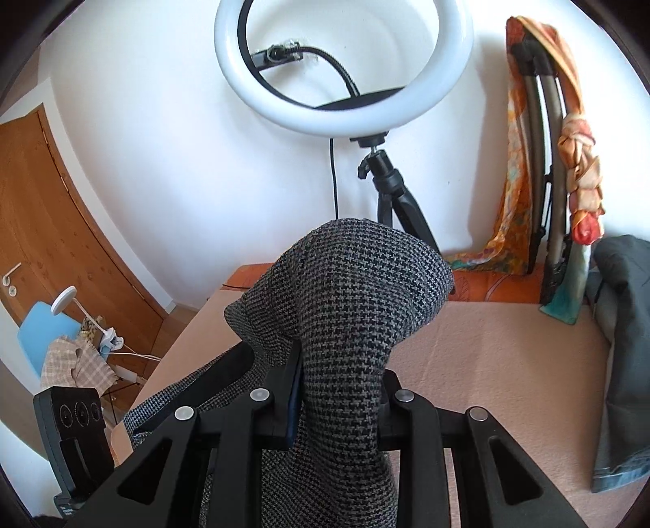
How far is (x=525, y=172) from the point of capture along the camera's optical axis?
7.17 inches

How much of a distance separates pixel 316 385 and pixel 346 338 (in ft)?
0.068

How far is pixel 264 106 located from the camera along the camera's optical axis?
0.203 m

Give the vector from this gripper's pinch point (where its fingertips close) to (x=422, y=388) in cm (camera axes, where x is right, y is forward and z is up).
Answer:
(9.8, 10.2, -7.7)

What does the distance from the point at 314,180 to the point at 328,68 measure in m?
0.177

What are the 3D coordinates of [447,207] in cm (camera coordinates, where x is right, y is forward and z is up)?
(16.2, 30.2, 9.9)

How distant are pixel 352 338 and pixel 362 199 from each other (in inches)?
12.27

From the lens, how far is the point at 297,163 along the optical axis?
35.8cm

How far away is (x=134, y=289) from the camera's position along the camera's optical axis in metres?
1.230

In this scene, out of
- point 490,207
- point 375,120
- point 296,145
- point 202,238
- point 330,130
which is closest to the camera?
point 375,120

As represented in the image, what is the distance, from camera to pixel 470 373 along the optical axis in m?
0.218

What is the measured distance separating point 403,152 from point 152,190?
2.404 feet

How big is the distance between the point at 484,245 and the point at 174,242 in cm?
92.8

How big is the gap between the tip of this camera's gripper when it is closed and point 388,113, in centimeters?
19.1

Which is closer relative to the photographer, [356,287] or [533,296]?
[356,287]

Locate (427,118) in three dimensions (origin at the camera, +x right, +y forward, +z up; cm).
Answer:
(11.6, 22.9, 18.6)

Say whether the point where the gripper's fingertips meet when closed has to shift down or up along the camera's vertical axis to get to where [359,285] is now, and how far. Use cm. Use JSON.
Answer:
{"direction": "up", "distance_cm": 3.5}

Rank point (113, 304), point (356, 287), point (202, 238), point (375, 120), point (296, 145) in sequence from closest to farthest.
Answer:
point (356, 287)
point (375, 120)
point (296, 145)
point (202, 238)
point (113, 304)

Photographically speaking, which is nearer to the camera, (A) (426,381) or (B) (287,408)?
(B) (287,408)

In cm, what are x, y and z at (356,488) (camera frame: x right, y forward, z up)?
(1.0, 6.1, -6.9)

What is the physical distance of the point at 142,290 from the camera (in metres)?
1.290

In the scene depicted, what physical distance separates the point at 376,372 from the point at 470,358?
8.35 inches

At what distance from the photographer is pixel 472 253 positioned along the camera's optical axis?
310 millimetres

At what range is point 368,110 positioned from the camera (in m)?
0.180

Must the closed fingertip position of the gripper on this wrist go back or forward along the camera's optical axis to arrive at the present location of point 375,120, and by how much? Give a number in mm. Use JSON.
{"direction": "forward", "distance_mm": 54}

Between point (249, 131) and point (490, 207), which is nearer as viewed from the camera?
point (490, 207)

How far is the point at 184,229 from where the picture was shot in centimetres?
68.7
